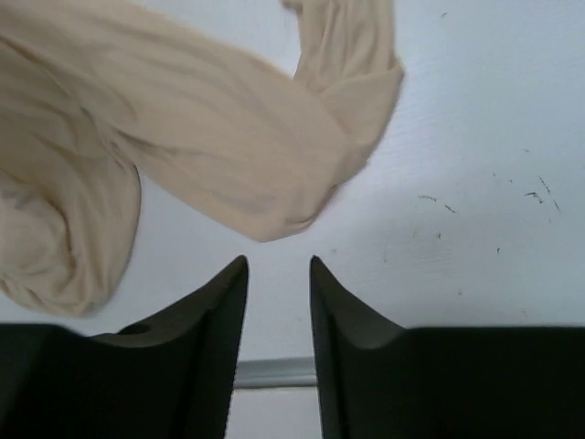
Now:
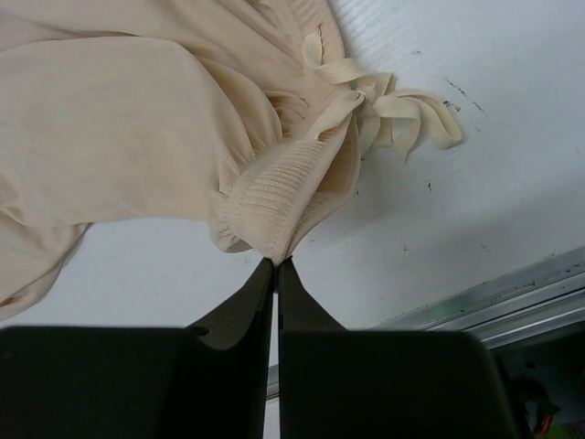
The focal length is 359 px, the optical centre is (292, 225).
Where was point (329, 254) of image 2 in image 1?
[397, 277]
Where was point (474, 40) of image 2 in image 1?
[570, 158]
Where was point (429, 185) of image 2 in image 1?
[499, 249]
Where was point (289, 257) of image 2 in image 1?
on the gripper
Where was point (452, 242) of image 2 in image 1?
[500, 299]
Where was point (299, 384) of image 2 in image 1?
on the gripper
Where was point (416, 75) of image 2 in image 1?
[519, 166]
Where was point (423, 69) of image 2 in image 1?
[525, 164]
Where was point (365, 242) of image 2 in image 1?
[431, 277]
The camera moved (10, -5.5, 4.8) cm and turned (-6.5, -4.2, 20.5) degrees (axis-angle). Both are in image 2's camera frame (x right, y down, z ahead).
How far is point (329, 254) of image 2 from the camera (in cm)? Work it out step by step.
Match in image 1: (397, 277)
Lens distortion: small
Without the rotation = (397, 277) rotated by (6.5, 4.2, -20.5) degrees = (430, 192)
Parallax in x = 430 − 329 = 101 px
Pixels from centre = 430 − 292 = 138 px
Depth = (focal length × move right − pixels from centre × move ahead) / parallax = (359 × 10 − 138 × 4.8) / 101 = (3590 − 662.4) / 101 = 2927.6 / 101 = 29.0 cm
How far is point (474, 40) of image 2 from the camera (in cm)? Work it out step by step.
Match in image 1: (570, 158)
Lens distortion: small
Without the rotation = (570, 158) rotated by (6.5, 4.2, -20.5) degrees = (574, 0)
Parallax in x = 574 − 474 = 100 px
Pixels from centre = 574 − 292 = 282 px
Depth = (focal length × move right − pixels from centre × move ahead) / parallax = (359 × 10 − 282 × 4.8) / 100 = (3590 − 1353.6) / 100 = 2236.4 / 100 = 22.4 cm
